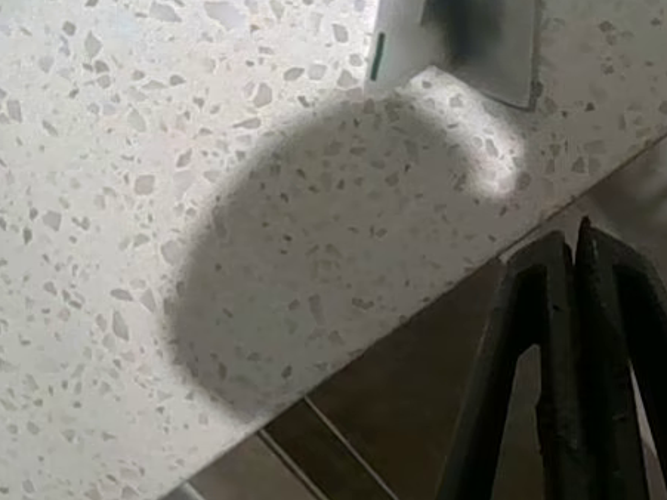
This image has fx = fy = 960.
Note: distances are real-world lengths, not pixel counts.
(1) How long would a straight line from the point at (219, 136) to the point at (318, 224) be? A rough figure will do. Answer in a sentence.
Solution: The distance is about 3 centimetres.
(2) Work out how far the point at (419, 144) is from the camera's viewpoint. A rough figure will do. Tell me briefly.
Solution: Looks like 23 centimetres.
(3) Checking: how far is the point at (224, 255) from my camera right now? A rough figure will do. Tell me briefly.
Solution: Looks like 25 centimetres.
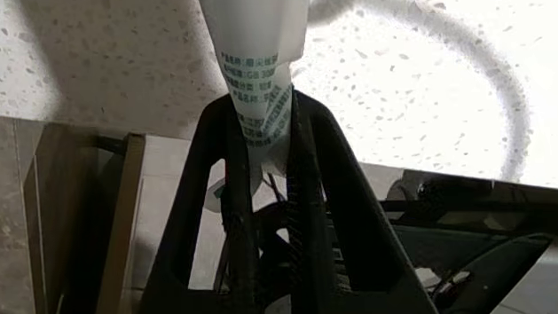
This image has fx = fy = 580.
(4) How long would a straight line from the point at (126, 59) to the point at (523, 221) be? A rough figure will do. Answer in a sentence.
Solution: The distance is about 36 centimetres.
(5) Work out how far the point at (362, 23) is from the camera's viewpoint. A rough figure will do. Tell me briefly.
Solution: Looks like 22 centimetres.
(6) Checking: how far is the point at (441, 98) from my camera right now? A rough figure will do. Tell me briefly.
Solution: Looks like 25 centimetres.
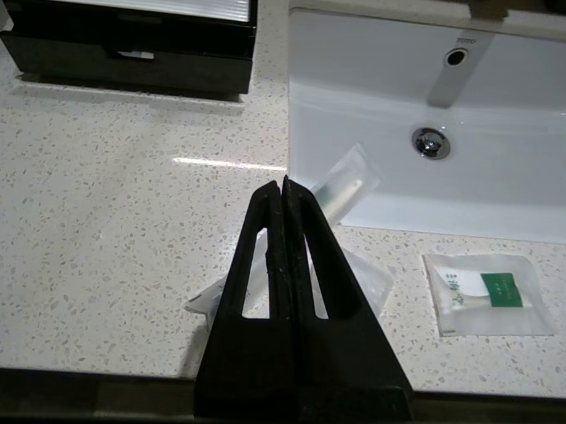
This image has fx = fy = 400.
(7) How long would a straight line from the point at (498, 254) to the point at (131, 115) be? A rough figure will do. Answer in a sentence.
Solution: The distance is about 34 centimetres.
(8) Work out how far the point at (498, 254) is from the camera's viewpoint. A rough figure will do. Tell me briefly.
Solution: Looks like 35 centimetres.
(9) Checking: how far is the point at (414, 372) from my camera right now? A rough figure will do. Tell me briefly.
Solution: Looks like 30 centimetres.
